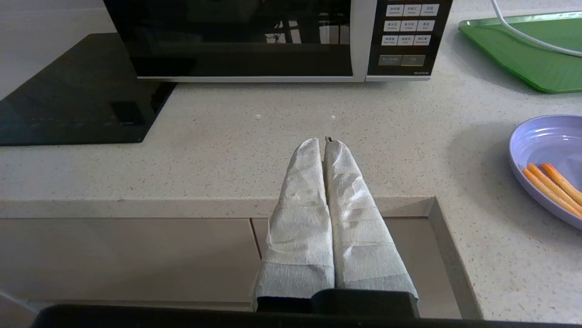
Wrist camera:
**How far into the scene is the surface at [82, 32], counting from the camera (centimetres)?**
It's about 74 cm away.

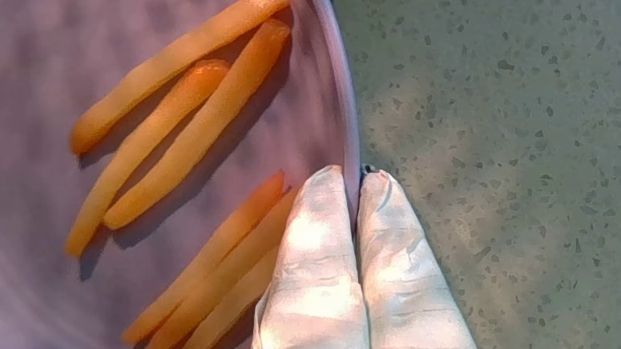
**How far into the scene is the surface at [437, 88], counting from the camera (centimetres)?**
It's about 20 cm away.

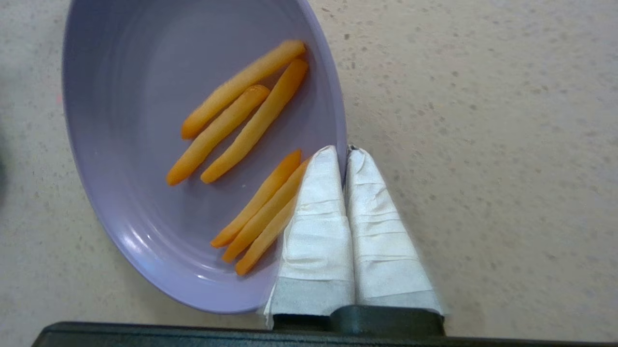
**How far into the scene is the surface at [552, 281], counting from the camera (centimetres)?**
It's about 19 cm away.

